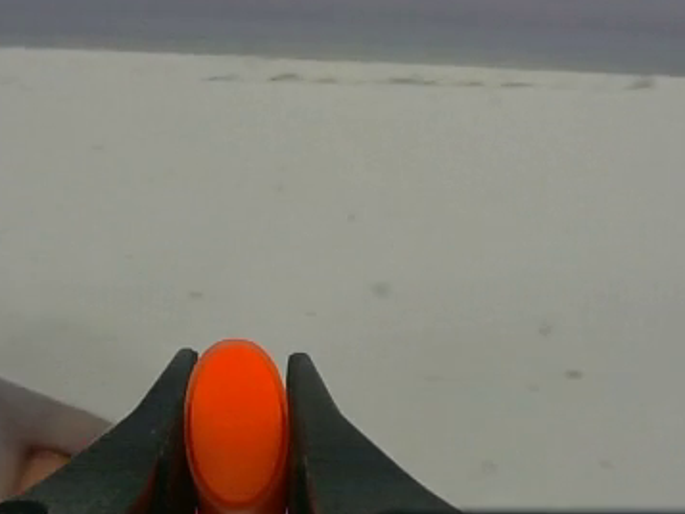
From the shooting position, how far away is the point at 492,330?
40.0cm

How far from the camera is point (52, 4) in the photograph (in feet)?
1.51

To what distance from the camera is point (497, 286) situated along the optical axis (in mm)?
413

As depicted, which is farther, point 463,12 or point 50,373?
point 463,12

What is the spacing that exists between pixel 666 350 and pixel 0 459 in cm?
33.4

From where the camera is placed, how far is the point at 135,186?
412 mm

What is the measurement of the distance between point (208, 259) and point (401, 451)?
0.462ft

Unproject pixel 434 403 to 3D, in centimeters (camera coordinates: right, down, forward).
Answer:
(4.5, 7.3, 37.5)

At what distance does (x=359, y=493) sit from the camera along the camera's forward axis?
8.2cm

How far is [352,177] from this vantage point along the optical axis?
1.427 feet

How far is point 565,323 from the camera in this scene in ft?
1.34

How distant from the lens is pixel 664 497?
369 millimetres

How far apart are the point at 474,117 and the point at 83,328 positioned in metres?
0.26

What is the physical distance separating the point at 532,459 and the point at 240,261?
0.18m

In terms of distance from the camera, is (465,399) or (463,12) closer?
(465,399)

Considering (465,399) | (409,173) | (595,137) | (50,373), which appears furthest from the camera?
(595,137)

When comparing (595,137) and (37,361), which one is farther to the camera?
(595,137)

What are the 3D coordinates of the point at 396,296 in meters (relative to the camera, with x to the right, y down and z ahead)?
(0.028, 0.021, 0.402)

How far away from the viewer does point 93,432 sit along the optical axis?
269 millimetres

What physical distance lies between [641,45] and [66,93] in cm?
38.1

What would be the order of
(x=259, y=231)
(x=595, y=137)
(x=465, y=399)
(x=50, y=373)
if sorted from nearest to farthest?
(x=50, y=373), (x=465, y=399), (x=259, y=231), (x=595, y=137)

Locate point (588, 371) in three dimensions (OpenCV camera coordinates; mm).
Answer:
(127, 60, 397)

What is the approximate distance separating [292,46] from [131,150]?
0.13 metres
